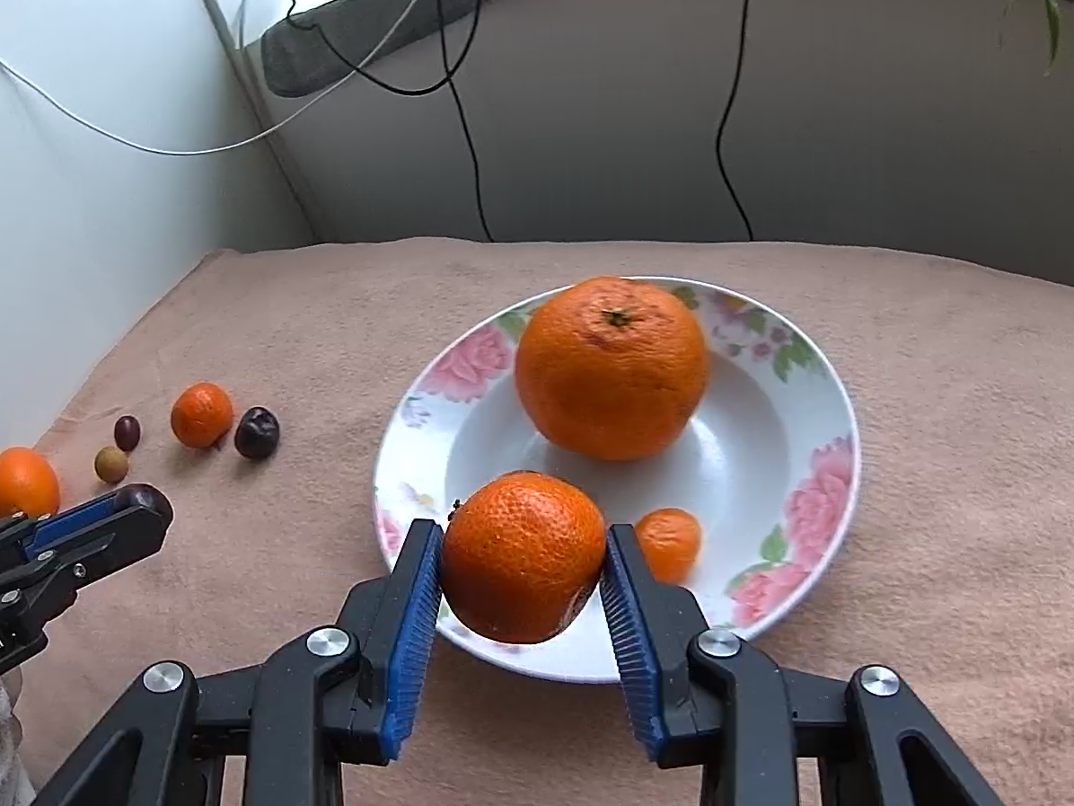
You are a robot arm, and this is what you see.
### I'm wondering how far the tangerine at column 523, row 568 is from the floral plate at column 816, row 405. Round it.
0.14 meters

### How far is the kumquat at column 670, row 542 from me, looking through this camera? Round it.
Depth: 0.16 meters.

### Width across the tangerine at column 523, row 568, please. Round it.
Approximately 0.03 meters.

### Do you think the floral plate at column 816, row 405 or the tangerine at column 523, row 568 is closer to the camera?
The tangerine is closer to the camera.

